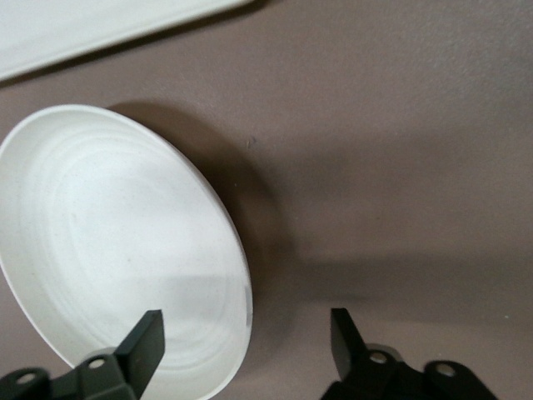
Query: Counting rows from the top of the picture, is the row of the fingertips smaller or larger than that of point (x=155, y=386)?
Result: smaller
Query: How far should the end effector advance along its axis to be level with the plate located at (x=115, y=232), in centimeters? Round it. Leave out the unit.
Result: 5
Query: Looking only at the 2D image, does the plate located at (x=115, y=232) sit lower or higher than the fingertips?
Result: higher
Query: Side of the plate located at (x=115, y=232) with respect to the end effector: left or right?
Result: left
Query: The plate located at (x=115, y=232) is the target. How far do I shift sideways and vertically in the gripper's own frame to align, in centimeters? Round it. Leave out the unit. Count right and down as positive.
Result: (-9, -3)
